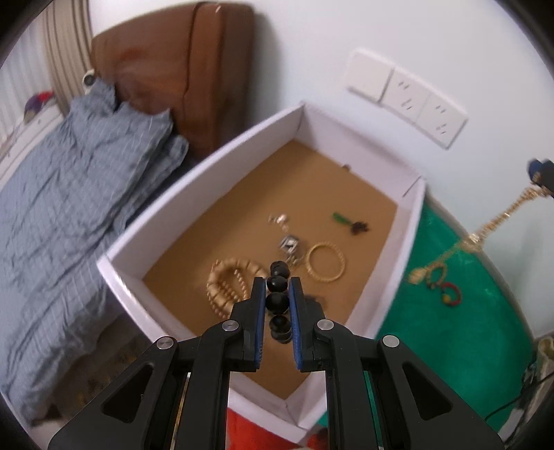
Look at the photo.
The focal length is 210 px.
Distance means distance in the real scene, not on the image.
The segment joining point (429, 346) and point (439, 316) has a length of 67 mm.
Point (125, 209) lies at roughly 609 mm from the camera.
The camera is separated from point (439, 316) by 307 mm.
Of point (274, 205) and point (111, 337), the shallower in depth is point (274, 205).
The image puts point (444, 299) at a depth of 321 mm.
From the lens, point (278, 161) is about 434 mm away.
